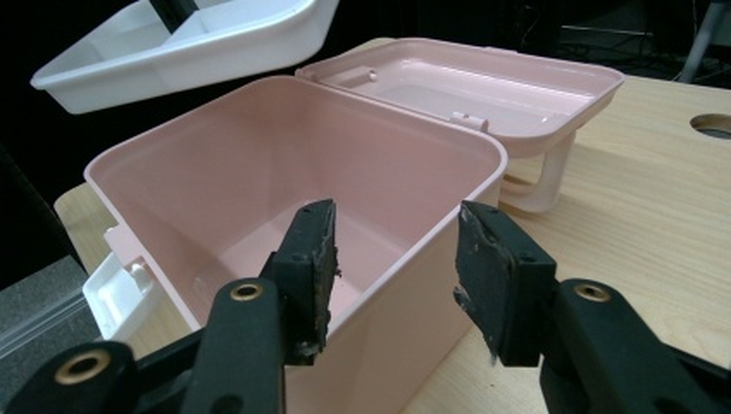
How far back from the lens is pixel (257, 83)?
About 0.294 metres.
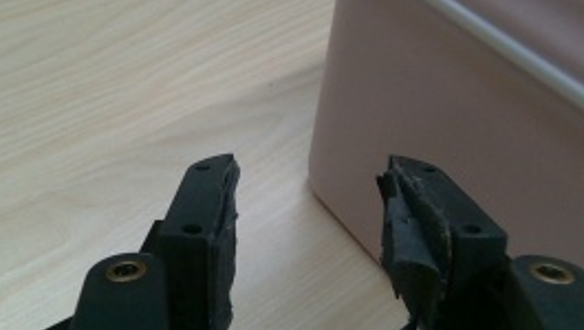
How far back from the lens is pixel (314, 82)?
About 0.288 metres.
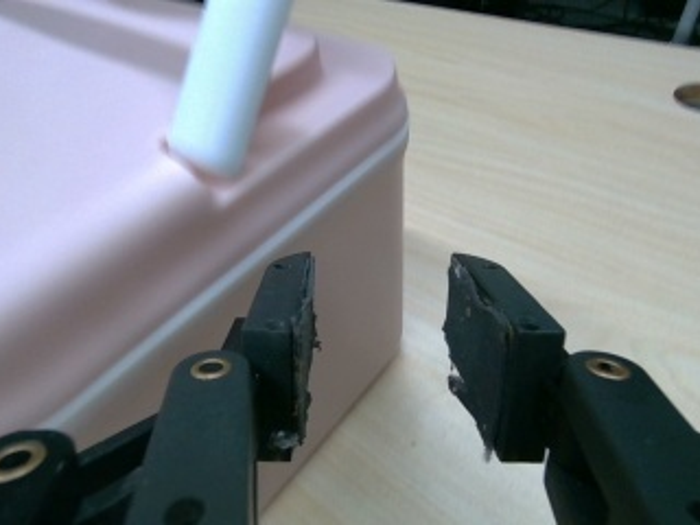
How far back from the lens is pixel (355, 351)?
About 0.194 metres.
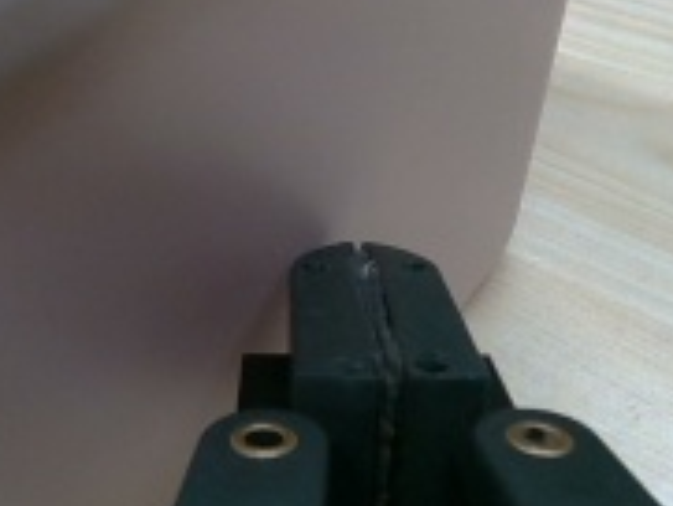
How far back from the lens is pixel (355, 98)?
About 0.092 metres.
